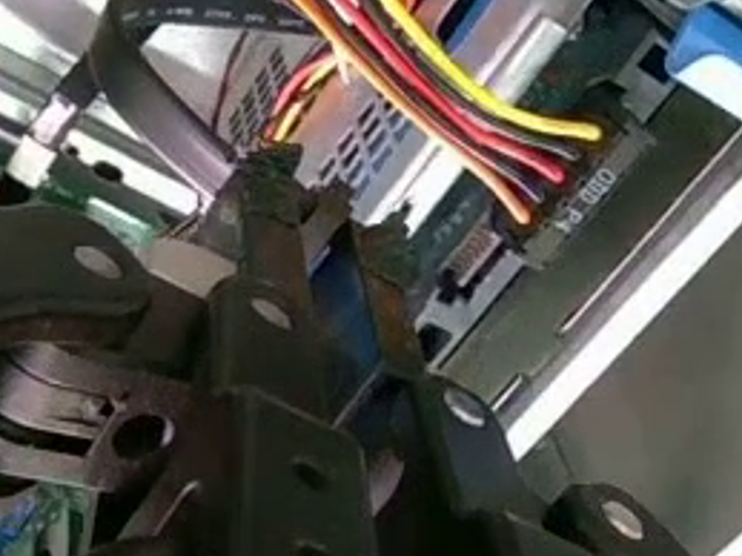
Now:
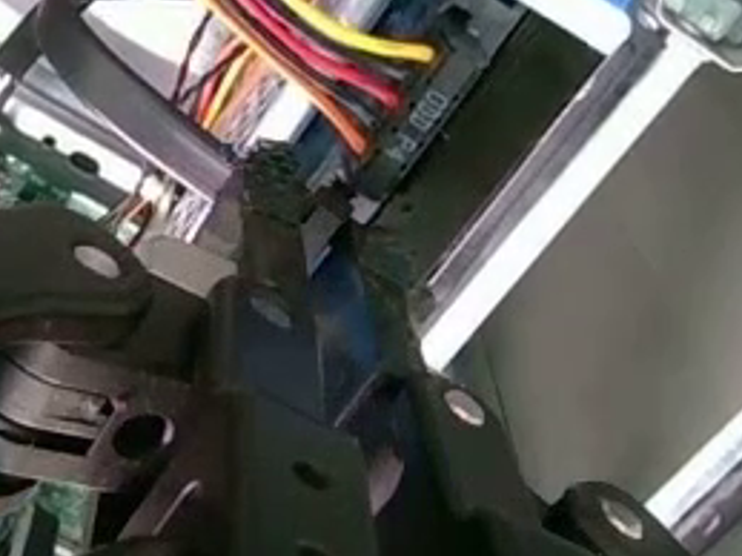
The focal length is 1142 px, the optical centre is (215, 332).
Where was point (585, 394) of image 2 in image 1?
[633, 389]
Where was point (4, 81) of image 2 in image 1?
[67, 113]
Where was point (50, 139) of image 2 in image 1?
[73, 149]
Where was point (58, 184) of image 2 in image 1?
[81, 193]
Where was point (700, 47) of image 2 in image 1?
out of view
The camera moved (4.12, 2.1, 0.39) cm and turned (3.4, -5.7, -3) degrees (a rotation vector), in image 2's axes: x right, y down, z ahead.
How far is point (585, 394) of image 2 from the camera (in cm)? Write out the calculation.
Same point in image 1: (633, 389)
Lens distortion: small
With the camera's turn undone = (633, 389) rotated by (-3.4, 5.7, 3) degrees = (764, 487)
Parallax in x = 764 - 585 = 179 px
Pixels from centre = 764 - 215 = 549 px
Depth = (focal length * move right - pixels from centre * move ahead) / parallax = (1142 * 4.12 - 549 * 0.39) / 179 = (4705.04 - 214.11) / 179 = 4490.93 / 179 = 25.1 cm
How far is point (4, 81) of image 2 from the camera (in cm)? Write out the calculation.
Same point in image 1: (67, 113)
Lens distortion: small
With the camera's turn undone = (67, 113) rotated by (-3.4, 5.7, 3) degrees = (192, 180)
Parallax in x = 192 - 4 = 188 px
Pixels from centre = 192 - 215 = -23 px
Depth = (focal length * move right - pixels from centre * move ahead) / parallax = (1142 * 4.12 - (-23) * 0.39) / 188 = (4705.04 - (-8.97)) / 188 = 4714.01 / 188 = 25.1 cm
